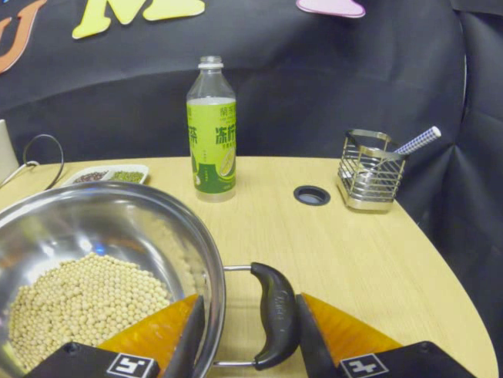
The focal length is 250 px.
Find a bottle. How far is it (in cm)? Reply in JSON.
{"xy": [212, 132], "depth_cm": 28.7}
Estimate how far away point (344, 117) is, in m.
0.547
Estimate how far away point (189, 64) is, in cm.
47.0
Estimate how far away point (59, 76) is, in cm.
42.7
